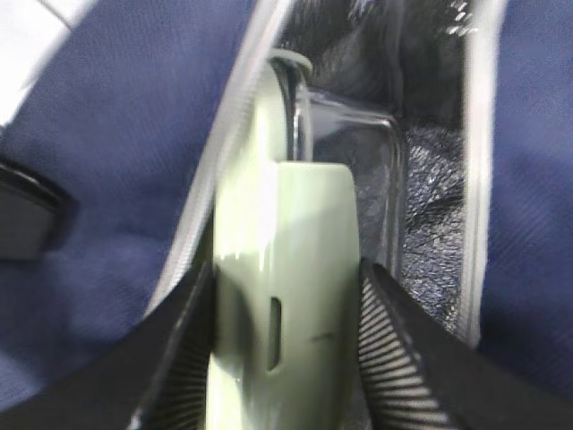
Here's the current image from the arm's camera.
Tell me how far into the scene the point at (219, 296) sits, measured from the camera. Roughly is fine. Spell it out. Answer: eleven centimetres
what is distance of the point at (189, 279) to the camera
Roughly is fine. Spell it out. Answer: ten centimetres
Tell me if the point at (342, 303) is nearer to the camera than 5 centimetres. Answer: no
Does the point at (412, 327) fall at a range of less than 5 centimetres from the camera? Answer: no
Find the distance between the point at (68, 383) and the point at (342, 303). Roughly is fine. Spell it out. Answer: six centimetres
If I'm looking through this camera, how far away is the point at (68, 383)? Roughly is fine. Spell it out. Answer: seven centimetres
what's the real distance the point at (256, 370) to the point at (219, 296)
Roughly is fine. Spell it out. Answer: two centimetres
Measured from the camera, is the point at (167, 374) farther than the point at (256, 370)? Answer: no
